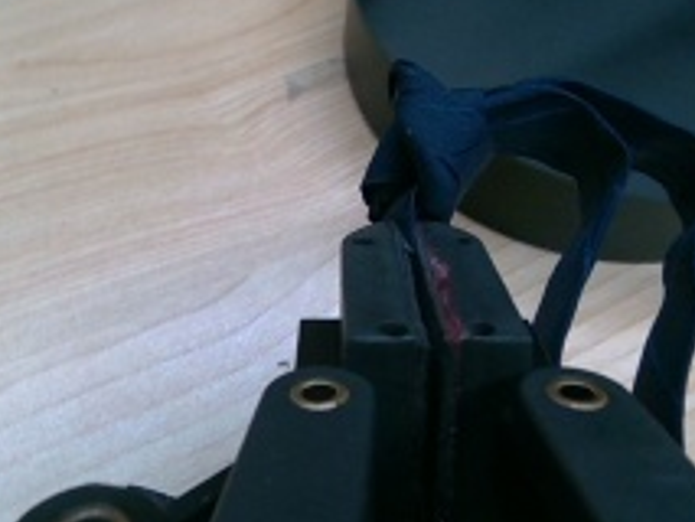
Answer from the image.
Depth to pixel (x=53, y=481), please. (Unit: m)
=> 0.152 meters
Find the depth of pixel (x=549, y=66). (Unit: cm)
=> 22.1 centimeters
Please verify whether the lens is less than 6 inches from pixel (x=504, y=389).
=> Yes
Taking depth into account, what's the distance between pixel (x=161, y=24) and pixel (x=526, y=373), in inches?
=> 7.3 inches
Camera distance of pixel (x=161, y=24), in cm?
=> 22.2 centimeters
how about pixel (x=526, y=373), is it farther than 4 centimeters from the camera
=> Yes
